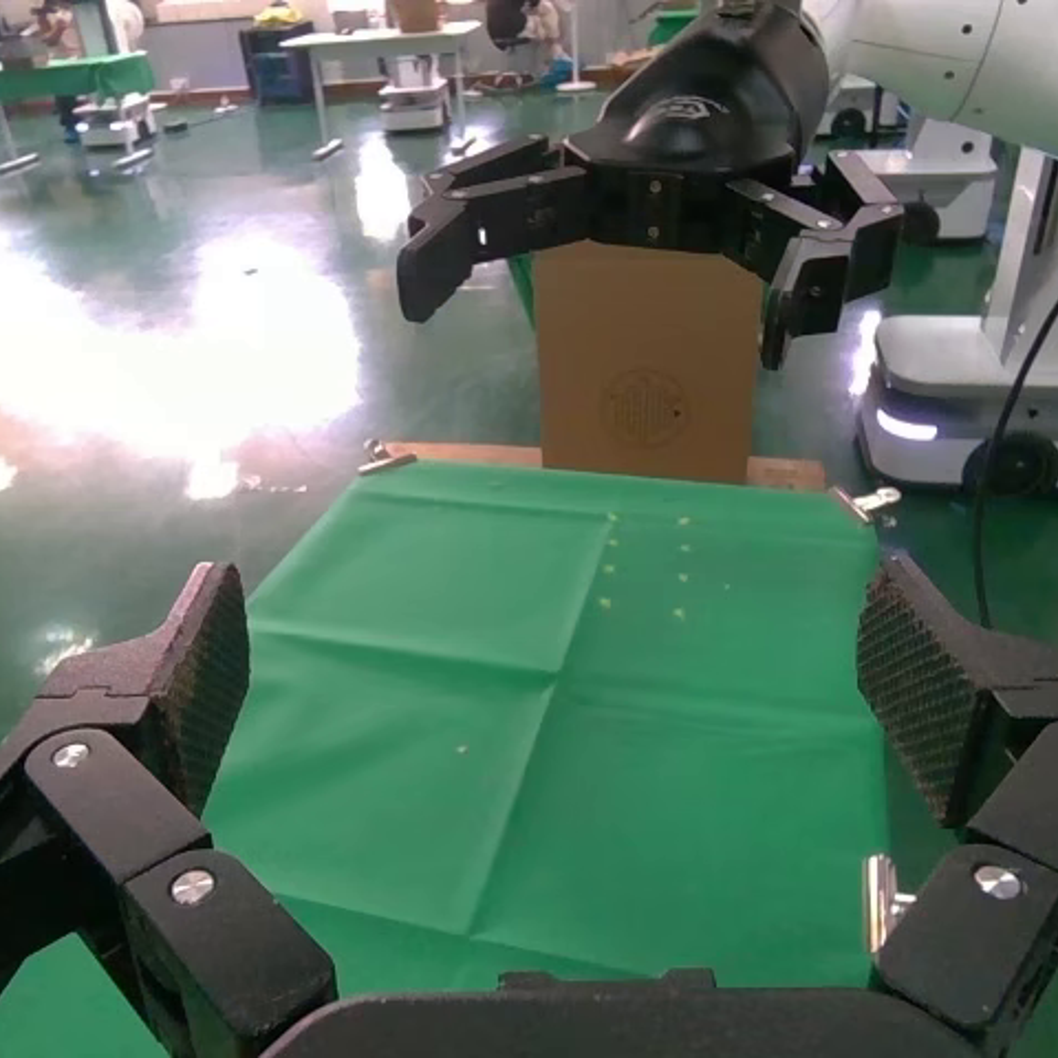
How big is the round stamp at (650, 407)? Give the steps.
Physical size ≈ 13.9 cm
Edge pixels: (602, 407), (684, 407)
Apparent size = 684 - 602 = 82 px
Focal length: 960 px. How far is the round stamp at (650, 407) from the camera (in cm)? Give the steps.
Depth = focal length × physical size / apparent size = 960 × 13.9 / 82 = 162.7 cm
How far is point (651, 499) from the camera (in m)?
1.059
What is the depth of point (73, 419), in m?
2.769
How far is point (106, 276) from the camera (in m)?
3.723
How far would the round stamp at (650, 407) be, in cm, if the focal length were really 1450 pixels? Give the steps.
Depth = focal length × physical size / apparent size = 1450 × 13.9 / 82 = 245.8 cm
